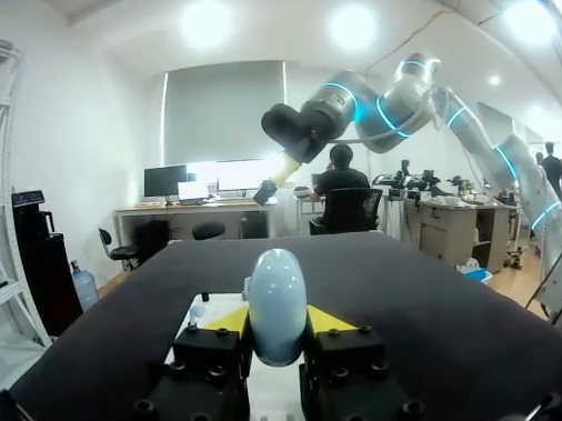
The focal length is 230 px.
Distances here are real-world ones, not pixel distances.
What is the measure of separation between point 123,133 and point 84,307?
1.857 m

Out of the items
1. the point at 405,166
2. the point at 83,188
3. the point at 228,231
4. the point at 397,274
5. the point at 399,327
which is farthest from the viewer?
the point at 228,231

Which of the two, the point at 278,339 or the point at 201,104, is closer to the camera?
the point at 278,339

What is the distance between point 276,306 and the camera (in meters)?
0.088

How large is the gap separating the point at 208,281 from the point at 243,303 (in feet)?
0.398

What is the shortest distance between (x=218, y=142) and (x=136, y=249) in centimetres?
146.1

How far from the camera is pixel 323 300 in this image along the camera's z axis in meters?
0.318

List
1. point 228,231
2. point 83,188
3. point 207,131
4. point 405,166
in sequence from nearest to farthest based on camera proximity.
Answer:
point 83,188
point 405,166
point 228,231
point 207,131

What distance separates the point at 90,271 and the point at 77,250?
0.858 feet

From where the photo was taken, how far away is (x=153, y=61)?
207.5 centimetres

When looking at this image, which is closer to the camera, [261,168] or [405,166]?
[405,166]

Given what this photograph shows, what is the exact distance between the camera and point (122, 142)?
2.071 m

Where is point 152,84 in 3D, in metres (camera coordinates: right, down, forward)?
(-1.687, -1.689, 2.440)

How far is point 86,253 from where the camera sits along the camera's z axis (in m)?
1.519

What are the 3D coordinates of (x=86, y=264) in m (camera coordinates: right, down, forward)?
(-1.737, 0.466, 1.504)

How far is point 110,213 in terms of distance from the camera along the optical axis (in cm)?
191.8

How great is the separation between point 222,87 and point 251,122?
0.606 meters

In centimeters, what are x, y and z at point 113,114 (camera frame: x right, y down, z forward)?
(-176.3, -103.8, 186.4)

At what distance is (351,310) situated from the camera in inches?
11.16

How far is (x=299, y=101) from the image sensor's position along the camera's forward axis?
250.5cm

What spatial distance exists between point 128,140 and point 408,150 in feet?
10.868

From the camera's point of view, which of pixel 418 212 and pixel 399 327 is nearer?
pixel 399 327

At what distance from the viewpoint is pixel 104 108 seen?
1702mm
